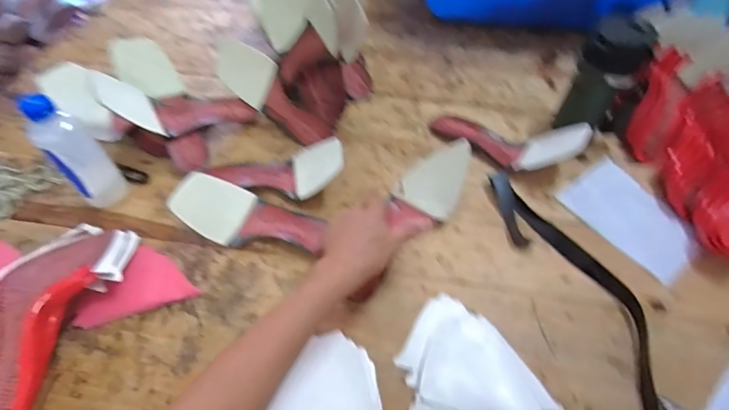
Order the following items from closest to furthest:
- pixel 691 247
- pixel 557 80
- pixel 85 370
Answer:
1. pixel 85 370
2. pixel 691 247
3. pixel 557 80

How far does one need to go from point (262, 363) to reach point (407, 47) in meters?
0.723

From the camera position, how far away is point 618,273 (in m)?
0.542

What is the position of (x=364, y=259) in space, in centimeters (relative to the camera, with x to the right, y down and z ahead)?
(0.0, 5.5, 40.6)

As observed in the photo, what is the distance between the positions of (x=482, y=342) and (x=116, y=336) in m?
0.430

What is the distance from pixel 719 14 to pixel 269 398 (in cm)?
95.5

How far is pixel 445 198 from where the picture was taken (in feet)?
1.872

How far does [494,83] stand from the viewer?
777mm

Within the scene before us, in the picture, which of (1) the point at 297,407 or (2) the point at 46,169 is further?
(2) the point at 46,169

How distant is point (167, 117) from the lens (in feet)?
2.076

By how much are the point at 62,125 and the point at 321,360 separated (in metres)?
0.429

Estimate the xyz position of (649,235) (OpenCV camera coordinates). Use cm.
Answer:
(40.4, 4.3, 56.9)

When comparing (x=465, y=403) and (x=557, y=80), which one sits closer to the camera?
(x=465, y=403)

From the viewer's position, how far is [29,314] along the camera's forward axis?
0.432 meters

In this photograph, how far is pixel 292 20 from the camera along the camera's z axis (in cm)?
66.7

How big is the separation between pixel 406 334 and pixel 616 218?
1.195 feet

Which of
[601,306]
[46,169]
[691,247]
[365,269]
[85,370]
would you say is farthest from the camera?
[46,169]

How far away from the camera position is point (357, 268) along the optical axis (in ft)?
1.307

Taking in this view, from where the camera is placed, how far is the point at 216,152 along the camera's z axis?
641mm

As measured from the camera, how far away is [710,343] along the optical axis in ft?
1.570

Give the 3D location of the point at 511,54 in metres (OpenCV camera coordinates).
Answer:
(0.306, -0.313, 0.837)

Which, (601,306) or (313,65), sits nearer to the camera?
(601,306)

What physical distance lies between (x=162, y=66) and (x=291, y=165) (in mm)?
306
